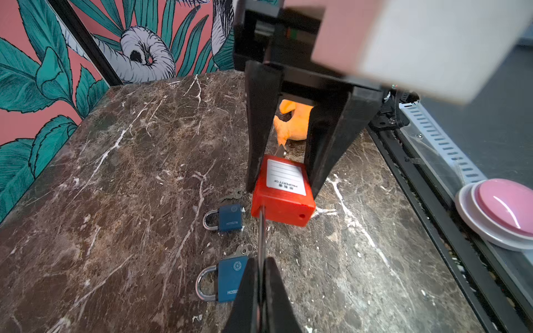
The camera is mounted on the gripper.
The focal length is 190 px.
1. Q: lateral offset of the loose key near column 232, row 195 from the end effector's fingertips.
4.6cm to the left
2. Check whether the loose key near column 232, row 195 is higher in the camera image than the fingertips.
Yes
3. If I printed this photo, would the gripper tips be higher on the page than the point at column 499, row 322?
Yes
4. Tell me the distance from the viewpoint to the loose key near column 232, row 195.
Approx. 32.3cm
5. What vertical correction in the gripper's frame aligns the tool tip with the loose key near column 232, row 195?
10.7cm down
